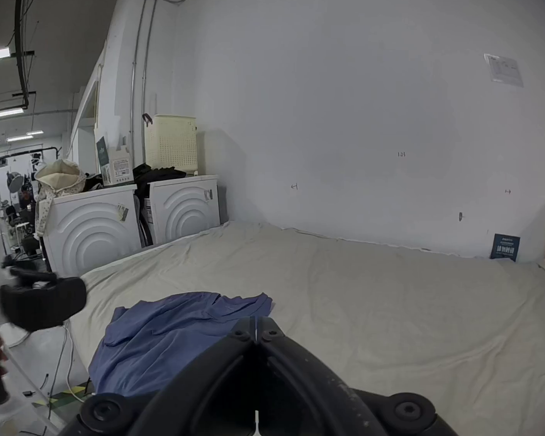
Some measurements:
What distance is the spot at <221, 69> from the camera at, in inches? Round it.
60in
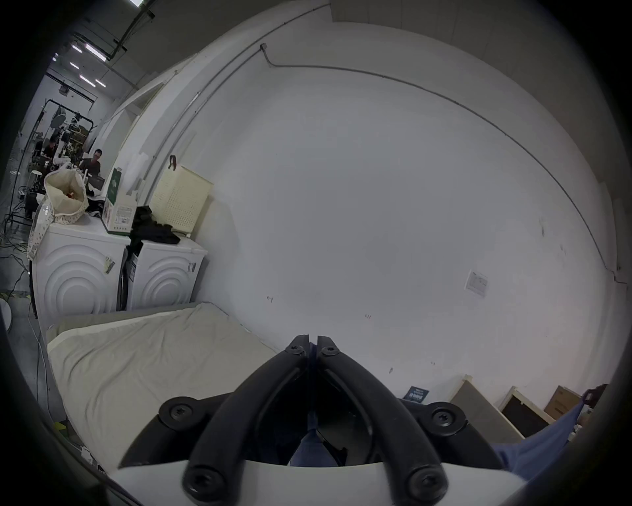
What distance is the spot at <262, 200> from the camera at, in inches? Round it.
53in
